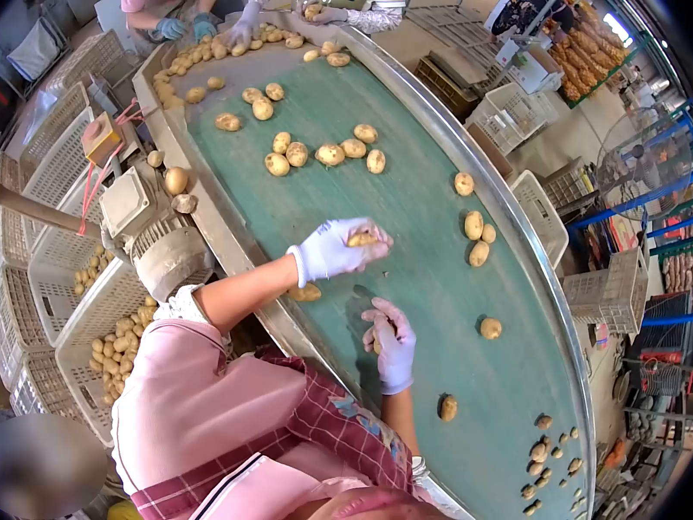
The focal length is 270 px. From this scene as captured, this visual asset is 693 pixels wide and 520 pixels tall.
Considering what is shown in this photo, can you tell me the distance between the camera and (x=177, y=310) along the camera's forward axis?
0.304m

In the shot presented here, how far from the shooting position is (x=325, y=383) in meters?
0.312

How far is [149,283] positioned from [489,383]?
2.335 feet

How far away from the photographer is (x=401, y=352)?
0.394 metres

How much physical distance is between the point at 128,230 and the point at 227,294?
21.3cm

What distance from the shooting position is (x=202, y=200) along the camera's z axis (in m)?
0.408

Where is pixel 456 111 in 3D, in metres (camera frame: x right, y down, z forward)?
(0.871, -1.149, 1.728)

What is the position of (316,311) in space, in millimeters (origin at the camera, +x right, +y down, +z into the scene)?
(-54, 92, 472)

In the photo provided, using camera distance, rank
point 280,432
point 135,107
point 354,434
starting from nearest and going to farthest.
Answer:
point 280,432
point 354,434
point 135,107

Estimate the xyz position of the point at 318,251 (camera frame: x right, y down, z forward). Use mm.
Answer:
(-36, -10, 340)

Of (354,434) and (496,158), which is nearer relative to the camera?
(354,434)

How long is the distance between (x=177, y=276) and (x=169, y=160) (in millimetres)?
241

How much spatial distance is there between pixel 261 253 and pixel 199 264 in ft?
0.371

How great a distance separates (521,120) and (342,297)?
2177mm

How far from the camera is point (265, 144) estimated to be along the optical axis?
49.9 centimetres

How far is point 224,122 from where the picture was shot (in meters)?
0.466

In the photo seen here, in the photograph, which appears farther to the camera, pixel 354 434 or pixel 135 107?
pixel 135 107

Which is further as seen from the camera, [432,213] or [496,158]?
[496,158]

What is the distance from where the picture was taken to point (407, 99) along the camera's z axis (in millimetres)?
567

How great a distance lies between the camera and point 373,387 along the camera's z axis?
0.472 meters

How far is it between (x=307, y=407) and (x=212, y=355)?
0.131 meters

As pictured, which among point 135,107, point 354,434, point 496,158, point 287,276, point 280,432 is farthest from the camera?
point 496,158

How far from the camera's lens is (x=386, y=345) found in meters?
0.388
